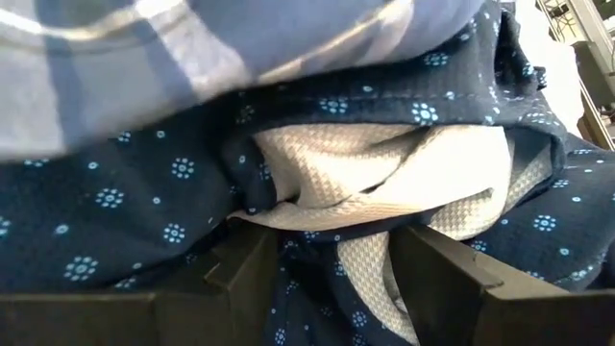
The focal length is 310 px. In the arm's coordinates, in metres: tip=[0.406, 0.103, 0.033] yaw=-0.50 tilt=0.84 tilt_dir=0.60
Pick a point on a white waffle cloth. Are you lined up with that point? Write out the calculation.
White waffle cloth: pixel (370, 279)
Spot straight below the gripper: (334, 227)
Offset right in the picture ≈ 0.005 m
Offset up in the picture ≈ -0.017 m
Picture right, in the arm's axes = (cos(yaw), sin(yaw)) = (cos(-0.50), sin(-0.50)) = (0.878, -0.479)
Picture up, in the arm's axes = (-sin(yaw), cos(yaw)) = (0.479, 0.878)
Move = offset right * picture right + offset up * picture up = 0.005 * (0.878, -0.479) + (-0.017) * (0.479, 0.878) = (-0.004, -0.017) m
Target = tip + move = (0.406, 0.103) + (-0.004, -0.017) = (0.402, 0.086) m
Length of the move = sqrt((-0.004)^2 + (-0.017)^2) = 0.017 m
Lined up (within 0.02 m)? 0.017 < 0.02, so yes
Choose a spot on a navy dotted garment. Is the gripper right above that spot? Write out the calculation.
Navy dotted garment: pixel (317, 287)
Spot straight below the gripper: (334, 227)
Offset right in the picture ≈ -0.003 m
Offset up in the picture ≈ -0.020 m
Picture right, in the arm's axes = (cos(yaw), sin(yaw)) = (cos(-0.50), sin(-0.50)) = (0.878, -0.479)
Picture up, in the arm's axes = (-sin(yaw), cos(yaw)) = (0.479, 0.878)
Move = offset right * picture right + offset up * picture up = -0.003 * (0.878, -0.479) + (-0.020) * (0.479, 0.878) = (-0.012, -0.016) m
Target = tip + move = (0.406, 0.103) + (-0.012, -0.016) = (0.394, 0.087) m
Length of the move = sqrt((-0.012)^2 + (-0.016)^2) = 0.02000 m
Lined up (within 0.02 m)? 0.02000 >= 0.02, so no
